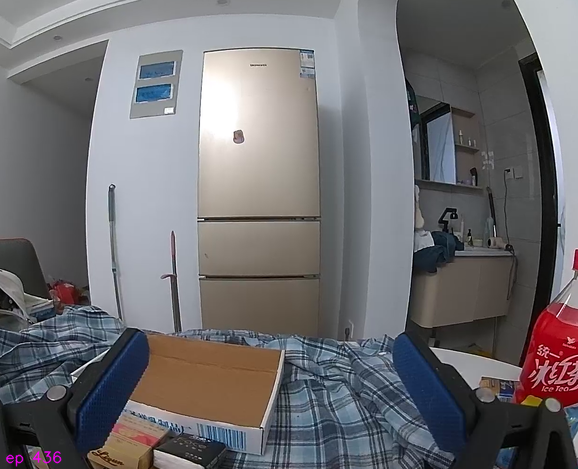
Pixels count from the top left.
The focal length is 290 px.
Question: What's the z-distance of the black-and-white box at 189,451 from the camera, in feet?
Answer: 0.6

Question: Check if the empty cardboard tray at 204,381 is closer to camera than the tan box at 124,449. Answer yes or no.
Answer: No

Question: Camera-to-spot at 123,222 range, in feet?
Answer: 5.4

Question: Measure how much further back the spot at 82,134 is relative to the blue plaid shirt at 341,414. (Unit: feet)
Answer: 8.7

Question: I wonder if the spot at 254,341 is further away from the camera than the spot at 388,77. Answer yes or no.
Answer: No

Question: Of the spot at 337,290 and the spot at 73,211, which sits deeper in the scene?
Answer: spot at 73,211

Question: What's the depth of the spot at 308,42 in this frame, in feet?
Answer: 5.6

